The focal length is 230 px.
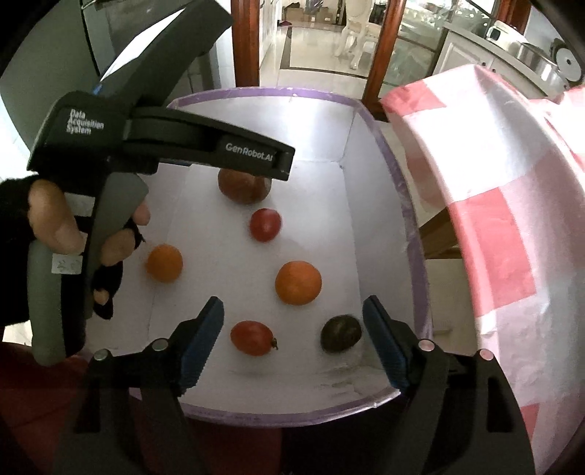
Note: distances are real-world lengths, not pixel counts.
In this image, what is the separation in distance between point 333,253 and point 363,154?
0.12 meters

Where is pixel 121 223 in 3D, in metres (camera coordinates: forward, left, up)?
(0.093, 0.090, 0.010)

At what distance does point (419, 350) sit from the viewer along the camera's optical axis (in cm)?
6.9

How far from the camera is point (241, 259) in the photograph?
25.4cm

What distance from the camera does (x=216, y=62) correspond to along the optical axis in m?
0.86

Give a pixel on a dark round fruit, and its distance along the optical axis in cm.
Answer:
[341, 333], 20.5 cm

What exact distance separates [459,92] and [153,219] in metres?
0.32

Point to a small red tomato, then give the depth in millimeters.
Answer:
(252, 338), 192 millimeters

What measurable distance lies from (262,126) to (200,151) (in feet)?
0.76

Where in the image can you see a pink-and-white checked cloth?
(494, 183)

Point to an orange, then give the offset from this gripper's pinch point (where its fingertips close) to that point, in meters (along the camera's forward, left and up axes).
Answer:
[298,282], offset (0.082, -0.004, -0.001)

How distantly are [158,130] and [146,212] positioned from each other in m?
0.06

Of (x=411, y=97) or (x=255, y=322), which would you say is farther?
(x=255, y=322)

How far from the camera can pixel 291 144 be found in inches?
12.08

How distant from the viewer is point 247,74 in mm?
979

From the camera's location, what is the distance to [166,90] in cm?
7.1

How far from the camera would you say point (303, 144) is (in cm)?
30.6

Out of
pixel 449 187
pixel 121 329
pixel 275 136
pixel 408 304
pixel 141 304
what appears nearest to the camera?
pixel 449 187

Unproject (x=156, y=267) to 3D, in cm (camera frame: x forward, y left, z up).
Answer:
(21.9, 15.3, -2.7)

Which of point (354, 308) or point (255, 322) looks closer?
point (255, 322)

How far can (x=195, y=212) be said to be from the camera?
278 millimetres
